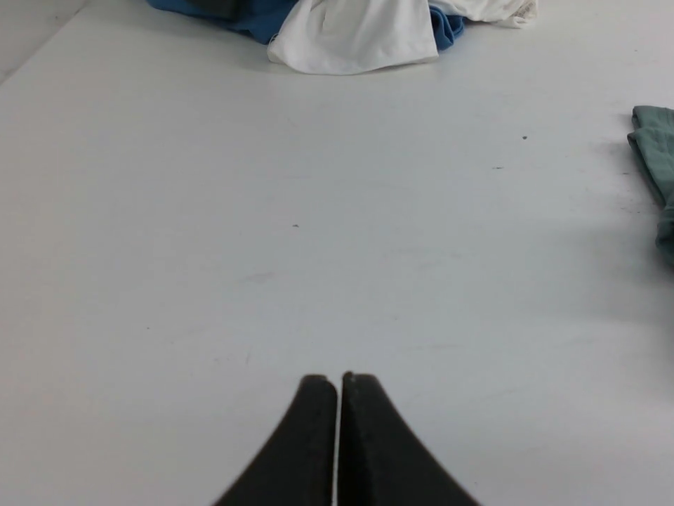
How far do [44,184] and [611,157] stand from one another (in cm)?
37.1

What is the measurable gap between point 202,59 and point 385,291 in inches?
12.90

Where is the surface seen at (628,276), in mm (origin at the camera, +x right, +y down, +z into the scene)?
(153, 12, 337)

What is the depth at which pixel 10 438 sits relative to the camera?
0.260 m

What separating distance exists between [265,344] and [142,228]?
12.0cm

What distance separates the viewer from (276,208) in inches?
15.17

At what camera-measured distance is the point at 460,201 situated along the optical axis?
39.1cm

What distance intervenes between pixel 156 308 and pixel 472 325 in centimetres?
15.8

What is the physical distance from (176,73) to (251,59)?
6.6cm

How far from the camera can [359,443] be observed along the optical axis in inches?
3.50

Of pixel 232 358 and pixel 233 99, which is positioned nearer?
pixel 232 358

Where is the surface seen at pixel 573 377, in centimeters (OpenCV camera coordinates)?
(10.6, 5.6, 28.6)

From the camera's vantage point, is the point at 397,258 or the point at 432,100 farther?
the point at 432,100

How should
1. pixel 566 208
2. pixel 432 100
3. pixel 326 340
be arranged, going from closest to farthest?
1. pixel 326 340
2. pixel 566 208
3. pixel 432 100

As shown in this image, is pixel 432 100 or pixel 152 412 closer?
pixel 152 412

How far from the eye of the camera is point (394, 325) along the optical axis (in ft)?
1.018

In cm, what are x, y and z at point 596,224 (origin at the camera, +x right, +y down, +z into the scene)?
(15.0, -1.6, 37.2)

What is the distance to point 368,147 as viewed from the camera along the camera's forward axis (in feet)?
1.447

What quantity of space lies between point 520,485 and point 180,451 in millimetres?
135

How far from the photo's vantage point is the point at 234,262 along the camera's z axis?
0.347m

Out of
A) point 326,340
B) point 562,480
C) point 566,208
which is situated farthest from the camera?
point 566,208

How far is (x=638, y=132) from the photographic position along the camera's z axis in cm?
42.4

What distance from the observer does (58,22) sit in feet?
2.070
